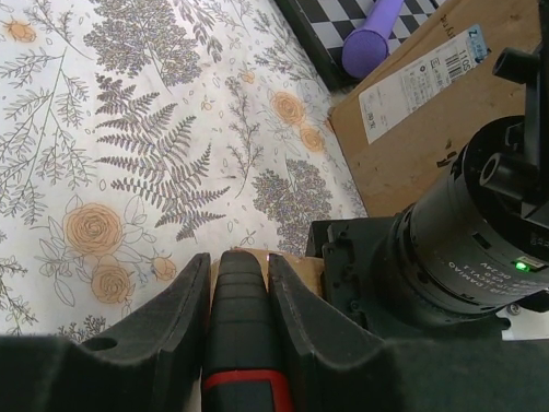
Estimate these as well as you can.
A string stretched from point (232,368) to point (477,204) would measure 99 mm.
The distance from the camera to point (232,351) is 91 mm.
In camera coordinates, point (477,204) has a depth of 143 mm.
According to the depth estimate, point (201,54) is 415 mm from the camera.
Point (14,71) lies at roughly 311 mm from the camera.
